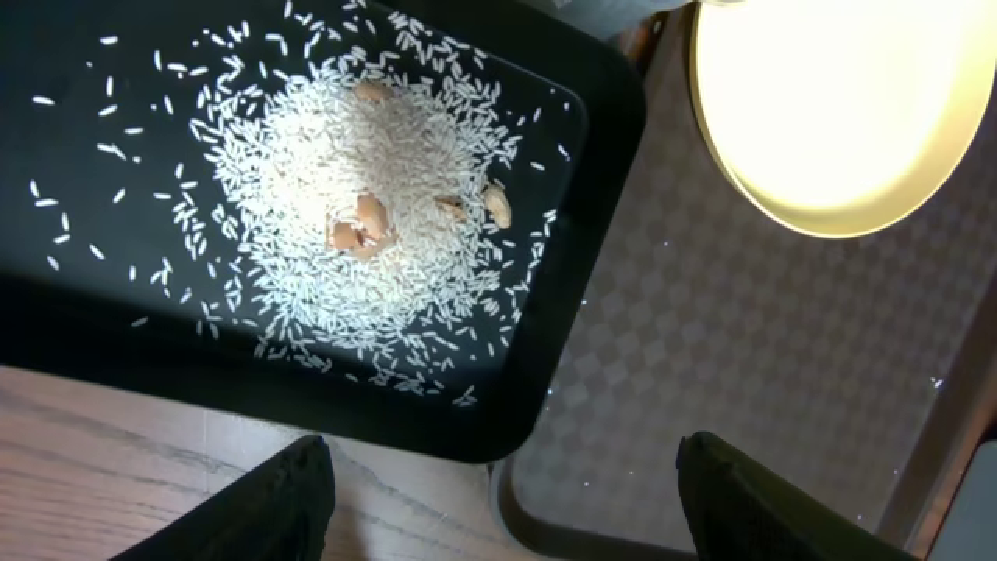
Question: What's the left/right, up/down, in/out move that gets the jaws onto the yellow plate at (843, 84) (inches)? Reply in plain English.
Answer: Seen from the gripper's frame, the fingertips reach the yellow plate by moving 7 inches to the right, 2 inches up and 9 inches forward.

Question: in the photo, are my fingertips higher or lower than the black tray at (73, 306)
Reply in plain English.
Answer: The fingertips are lower in the photo.

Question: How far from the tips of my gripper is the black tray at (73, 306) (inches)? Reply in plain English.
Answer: The gap between the jaw tips and the black tray is about 8 inches.

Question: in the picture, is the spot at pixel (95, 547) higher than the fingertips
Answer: No.

